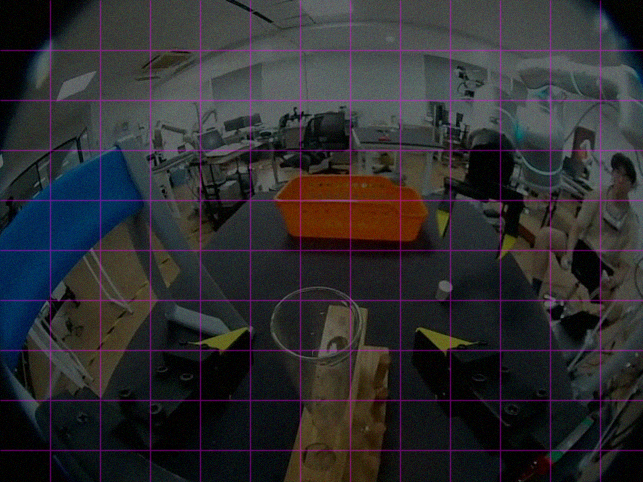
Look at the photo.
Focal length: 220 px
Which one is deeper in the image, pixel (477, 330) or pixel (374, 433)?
Pixel (477, 330).
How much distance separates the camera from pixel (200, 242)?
Approximately 198.5 cm.
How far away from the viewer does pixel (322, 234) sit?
Approximately 44.4 cm.
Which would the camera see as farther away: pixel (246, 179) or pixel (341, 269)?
Pixel (246, 179).
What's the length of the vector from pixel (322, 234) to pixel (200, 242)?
Approximately 195.7 cm.
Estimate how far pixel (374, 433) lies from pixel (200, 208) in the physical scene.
Approximately 298.2 cm.
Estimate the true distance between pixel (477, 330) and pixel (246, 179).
Approximately 276.2 cm.
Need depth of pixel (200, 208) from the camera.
Approximately 256.2 cm.
